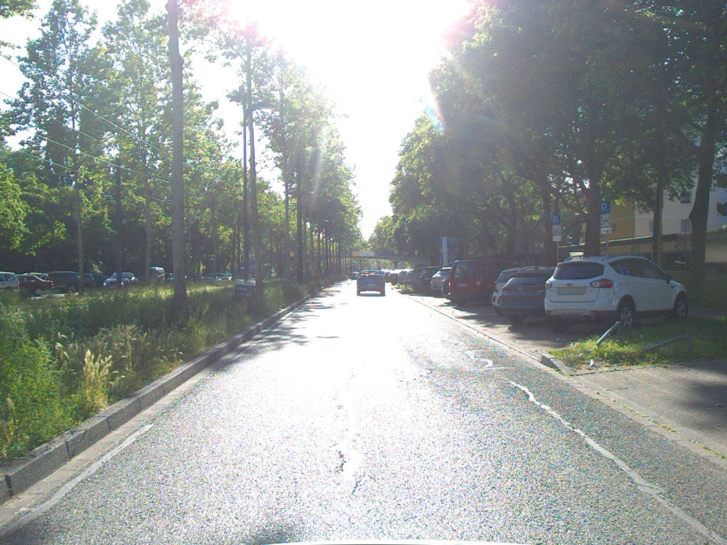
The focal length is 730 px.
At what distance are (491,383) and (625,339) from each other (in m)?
4.13

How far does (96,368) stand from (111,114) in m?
35.4

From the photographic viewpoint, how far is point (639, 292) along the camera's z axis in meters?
16.3

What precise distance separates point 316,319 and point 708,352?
537 inches

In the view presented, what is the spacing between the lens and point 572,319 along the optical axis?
16.2m

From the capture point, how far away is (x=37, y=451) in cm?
573

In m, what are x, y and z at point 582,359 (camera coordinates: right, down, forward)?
(3.56, 1.35, 11.88)

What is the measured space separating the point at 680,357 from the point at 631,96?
33.8 ft

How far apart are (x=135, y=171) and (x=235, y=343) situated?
44.1 meters

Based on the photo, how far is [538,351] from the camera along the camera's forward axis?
13570 millimetres

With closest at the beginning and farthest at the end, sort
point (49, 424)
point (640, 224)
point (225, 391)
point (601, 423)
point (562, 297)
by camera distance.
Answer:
point (49, 424), point (601, 423), point (225, 391), point (562, 297), point (640, 224)

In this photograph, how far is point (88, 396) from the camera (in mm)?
7228

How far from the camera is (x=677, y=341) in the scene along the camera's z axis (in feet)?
41.3

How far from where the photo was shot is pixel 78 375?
26.7 feet

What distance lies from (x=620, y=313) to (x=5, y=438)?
42.9 feet

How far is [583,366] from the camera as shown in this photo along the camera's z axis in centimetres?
1150

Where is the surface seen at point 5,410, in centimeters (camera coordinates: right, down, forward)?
(-297, 109, 610)

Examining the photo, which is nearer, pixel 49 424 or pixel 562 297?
pixel 49 424

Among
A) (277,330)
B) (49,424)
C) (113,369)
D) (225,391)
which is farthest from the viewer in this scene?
(277,330)

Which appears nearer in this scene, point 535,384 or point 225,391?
point 225,391

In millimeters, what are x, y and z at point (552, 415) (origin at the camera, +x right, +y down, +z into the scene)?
(2026, 1462, 7863)

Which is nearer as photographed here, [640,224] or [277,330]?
[277,330]

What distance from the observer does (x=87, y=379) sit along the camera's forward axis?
7662 mm
